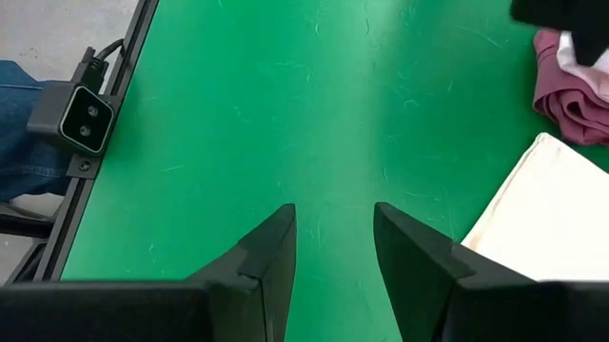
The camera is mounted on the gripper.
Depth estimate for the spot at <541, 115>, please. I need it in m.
0.294 meters

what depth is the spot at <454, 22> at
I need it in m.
0.327 meters

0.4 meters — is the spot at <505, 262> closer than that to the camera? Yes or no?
yes

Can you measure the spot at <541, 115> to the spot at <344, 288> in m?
0.250 meters

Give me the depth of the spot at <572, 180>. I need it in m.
0.267 meters

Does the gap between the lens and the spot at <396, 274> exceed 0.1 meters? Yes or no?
no

